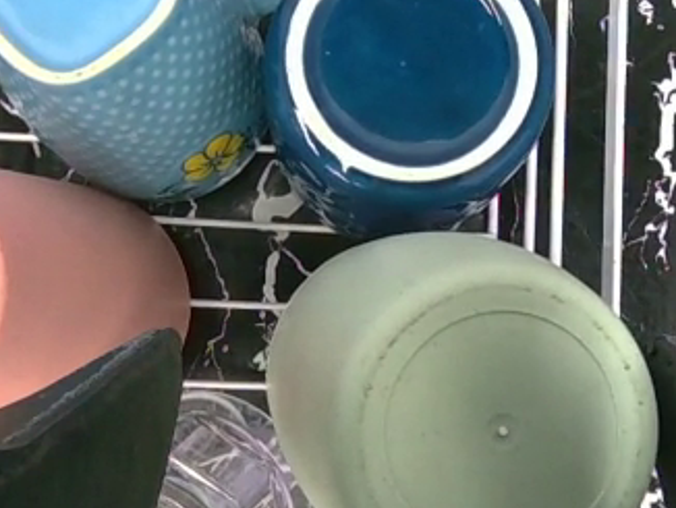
To reach the pale green cup at (469, 409), does the teal cup at (104, 34) need to go left or right, judging by the image? -> right
What is the camera-frame offset (left/right, up/down, forward/back) of the dark blue cup at (407, 57) relative to the pale green cup at (469, 409)? -> left by 1.1 cm / up by 7.9 cm / forward by 10.2 cm
If a person carried the teal cup at (104, 34) to the pale green cup at (469, 409), would they be moving it farther from the camera or closer to the camera? -> closer
With respect to the pale green cup at (469, 409), does the teal cup at (104, 34) appear down or up in the frame? -> up
